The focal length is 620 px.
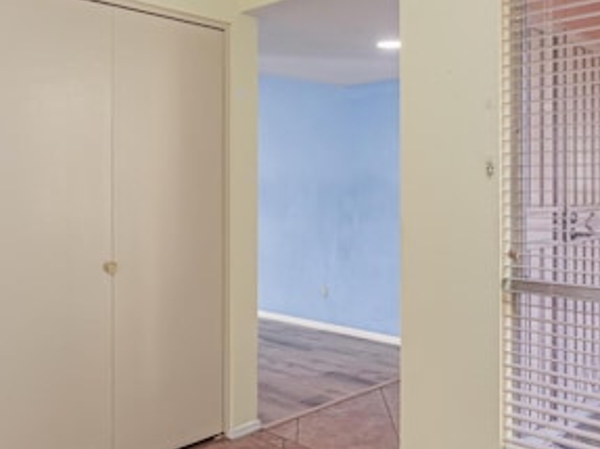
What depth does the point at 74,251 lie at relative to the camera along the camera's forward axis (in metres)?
2.73

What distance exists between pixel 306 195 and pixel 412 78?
12.3 ft

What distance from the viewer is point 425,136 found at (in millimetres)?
2428

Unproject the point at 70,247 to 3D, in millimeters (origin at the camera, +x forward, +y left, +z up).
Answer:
(2716, 968, -92)

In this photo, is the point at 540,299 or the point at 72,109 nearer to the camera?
the point at 540,299

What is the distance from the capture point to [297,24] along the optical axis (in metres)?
3.49

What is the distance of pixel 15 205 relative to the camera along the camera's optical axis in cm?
255

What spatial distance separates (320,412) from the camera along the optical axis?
3678 millimetres

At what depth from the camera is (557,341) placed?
7.32ft

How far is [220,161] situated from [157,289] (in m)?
0.72

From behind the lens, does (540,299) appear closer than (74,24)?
Yes

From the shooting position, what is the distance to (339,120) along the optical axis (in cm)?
577

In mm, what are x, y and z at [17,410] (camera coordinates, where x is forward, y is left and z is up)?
(2607, 1121, -738)

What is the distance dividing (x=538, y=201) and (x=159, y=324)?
1830mm

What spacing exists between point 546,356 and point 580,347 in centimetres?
12

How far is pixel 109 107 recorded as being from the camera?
9.16 ft

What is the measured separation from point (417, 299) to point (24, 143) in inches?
66.7

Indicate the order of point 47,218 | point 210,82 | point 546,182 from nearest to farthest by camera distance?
1. point 546,182
2. point 47,218
3. point 210,82

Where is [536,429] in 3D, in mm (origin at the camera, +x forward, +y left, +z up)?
(2212, -843, -724)

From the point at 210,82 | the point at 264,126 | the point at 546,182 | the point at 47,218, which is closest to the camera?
the point at 546,182

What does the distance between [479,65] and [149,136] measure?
1.54 meters

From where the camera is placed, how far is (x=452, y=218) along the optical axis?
7.74ft

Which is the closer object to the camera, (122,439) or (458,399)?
(458,399)
